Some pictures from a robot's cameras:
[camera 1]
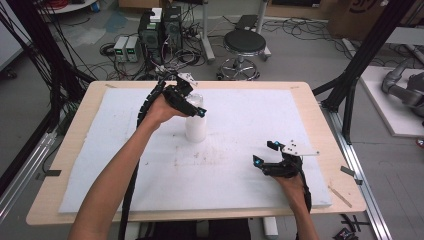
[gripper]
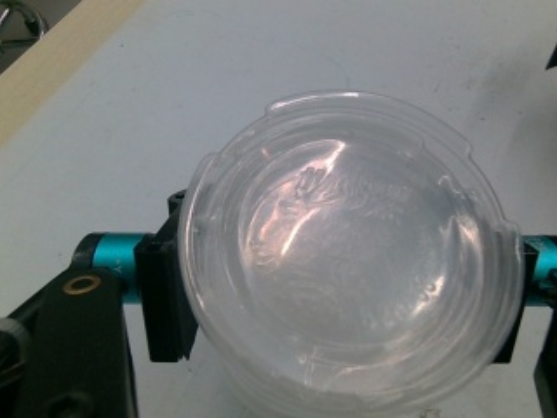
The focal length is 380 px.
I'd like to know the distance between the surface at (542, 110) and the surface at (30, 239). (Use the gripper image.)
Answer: Approx. 38.9 centimeters
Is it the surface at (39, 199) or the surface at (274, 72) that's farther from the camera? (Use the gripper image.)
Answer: The surface at (274, 72)
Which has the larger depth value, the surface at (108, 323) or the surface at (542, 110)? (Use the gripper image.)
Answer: The surface at (542, 110)
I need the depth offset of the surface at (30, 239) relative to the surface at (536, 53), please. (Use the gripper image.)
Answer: Approx. -8.2 centimeters
